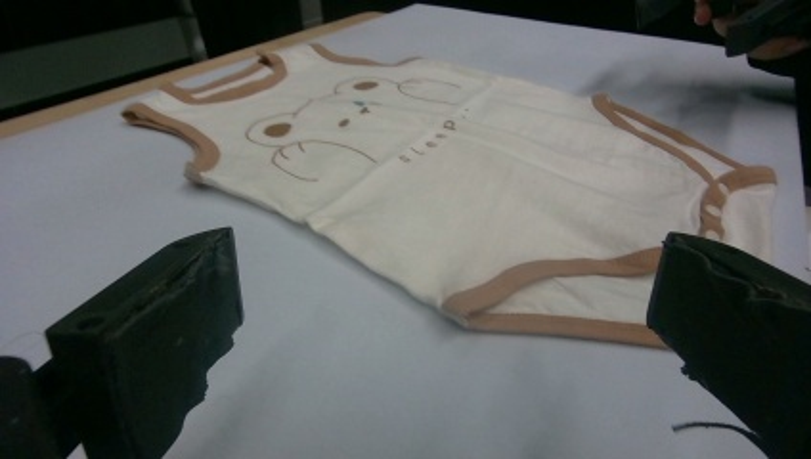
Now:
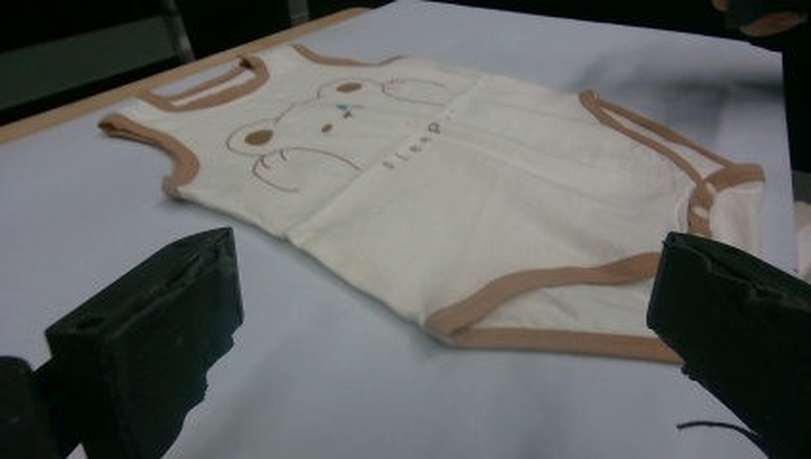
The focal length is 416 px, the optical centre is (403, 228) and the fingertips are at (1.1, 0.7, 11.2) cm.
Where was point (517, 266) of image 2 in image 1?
[532, 256]
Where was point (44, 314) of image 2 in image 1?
[59, 303]
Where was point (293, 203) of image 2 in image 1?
[312, 191]
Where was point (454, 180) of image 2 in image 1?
[469, 175]
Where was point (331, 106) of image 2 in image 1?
[348, 102]
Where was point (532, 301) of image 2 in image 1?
[547, 289]
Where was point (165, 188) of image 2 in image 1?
[187, 173]
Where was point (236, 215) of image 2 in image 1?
[256, 201]
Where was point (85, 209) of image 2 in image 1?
[108, 192]
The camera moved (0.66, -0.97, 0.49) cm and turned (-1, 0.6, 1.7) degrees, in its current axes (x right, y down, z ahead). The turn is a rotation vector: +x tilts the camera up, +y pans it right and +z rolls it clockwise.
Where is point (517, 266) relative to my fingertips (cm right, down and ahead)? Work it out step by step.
In image 1: (532, 256)
Lens distortion: small
With the camera's turn undone = (532, 256) rotated by (1, -0.6, -1.7) degrees = (528, 245)
Parallax in y = 245 - 266 = -21 px
Pixels from centre = 245 - 228 = 17 px
Depth = (focal length * move down - pixels from centre * move ahead) / parallax = (416 * (-0.97) - 17 * 0.49) / (-21) = (-403.52 - 8.33) / (-21) = -411.85 / (-21) = 19.6 cm
Right of the camera = (x - centre x) * depth / focal length = (517 - 403) * 19.6 / 416 = 5.4 cm
Down from the camera = (y - centre y) * depth / focal length = (266 - 228) * 19.6 / 416 = 1.8 cm
From the fingertips = (right, down, depth) - fingertips = (5.4, 1.8, 19.6) - (1.1, 0.7, 11.2) = (4.3, 1.1, 8.4) cm
Between the fingers? no
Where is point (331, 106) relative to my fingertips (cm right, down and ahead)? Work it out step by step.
In image 1: (348, 102)
Lens distortion: small
With the camera's turn undone = (348, 102) rotated by (1, -0.6, -1.7) degrees = (339, 96)
Parallax in y = 96 - 106 = -10 px
Pixels from centre = 96 - 228 = -132 px
Depth = (focal length * move down - pixels from centre * move ahead) / parallax = (416 * (-0.97) - (-132) * 0.49) / (-10) = (-403.52 - (-64.68)) / (-10) = -338.84 / (-10) = 33.9 cm
Right of the camera ≈ -5.9 cm
Down from the camera ≈ -10.1 cm
From the fingertips = (right, down, depth) - fingertips = (-5.9, -10.1, 33.9) - (1.1, 0.7, 11.2) = (-7.0, -10.8, 22.7) cm
Between the fingers? no
